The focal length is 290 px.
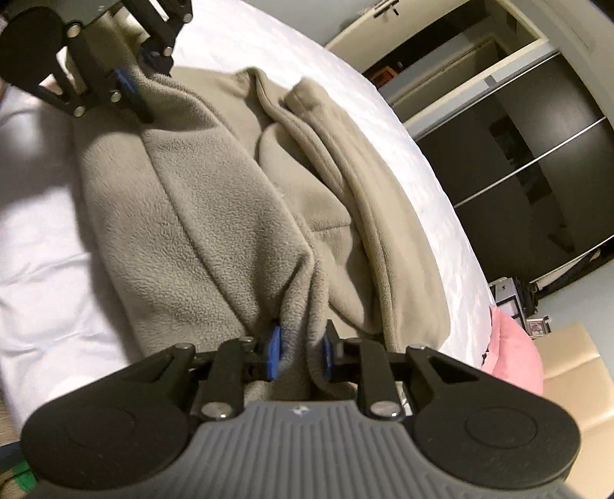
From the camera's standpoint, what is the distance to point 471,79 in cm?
178.1

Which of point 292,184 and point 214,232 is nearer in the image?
point 214,232

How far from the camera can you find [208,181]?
156 mm

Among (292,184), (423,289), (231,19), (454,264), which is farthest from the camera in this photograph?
(454,264)

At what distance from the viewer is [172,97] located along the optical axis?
15.2 centimetres

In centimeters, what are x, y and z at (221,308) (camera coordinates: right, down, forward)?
(-4.3, 2.6, 15.0)

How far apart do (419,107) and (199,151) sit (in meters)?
4.17

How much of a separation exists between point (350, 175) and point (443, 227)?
82.3cm

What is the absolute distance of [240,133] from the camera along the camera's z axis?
32.1 cm

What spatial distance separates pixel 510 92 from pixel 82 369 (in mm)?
2869

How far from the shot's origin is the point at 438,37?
2.52 metres

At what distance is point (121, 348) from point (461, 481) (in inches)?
7.85

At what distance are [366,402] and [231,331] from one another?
104 millimetres

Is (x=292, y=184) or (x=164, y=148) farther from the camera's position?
(x=292, y=184)

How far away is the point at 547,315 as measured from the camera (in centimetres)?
155.8

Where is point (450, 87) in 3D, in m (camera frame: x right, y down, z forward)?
(2.033, -2.363, 3.040)

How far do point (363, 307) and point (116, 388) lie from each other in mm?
291

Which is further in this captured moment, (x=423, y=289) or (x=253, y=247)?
(x=423, y=289)

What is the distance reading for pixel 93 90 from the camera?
137mm

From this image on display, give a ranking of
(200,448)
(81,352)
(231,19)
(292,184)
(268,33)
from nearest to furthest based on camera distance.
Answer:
1. (200,448)
2. (81,352)
3. (292,184)
4. (231,19)
5. (268,33)

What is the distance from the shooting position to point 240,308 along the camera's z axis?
0.494 ft

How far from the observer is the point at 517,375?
28.48 inches

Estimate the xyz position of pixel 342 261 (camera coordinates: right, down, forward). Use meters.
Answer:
(0.046, 0.002, 0.328)
